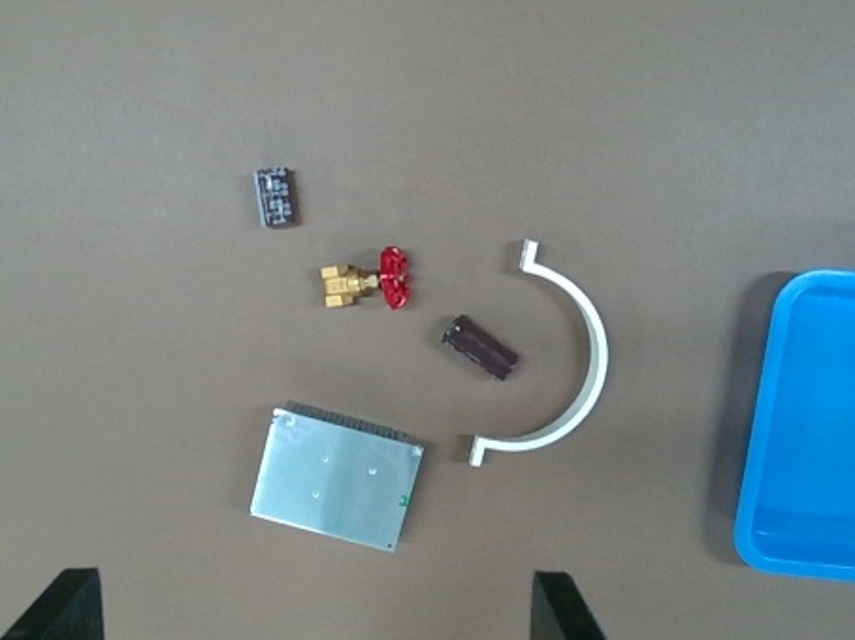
Exceeds 0.06 metres in width: the silver metal box at 339,479? Reply YES or NO.
Answer:
YES
In the actual world, the small dark chip at 275,196 is how far from the small dark brown capacitor at 481,349? Reply in plain English.
Answer:
Best guess: 0.213 metres.
In the actual world, the red-handled brass valve at 366,281 is how far from the white curved clip at 599,354? Reply in plain English.
Answer:
The distance is about 0.205 metres.
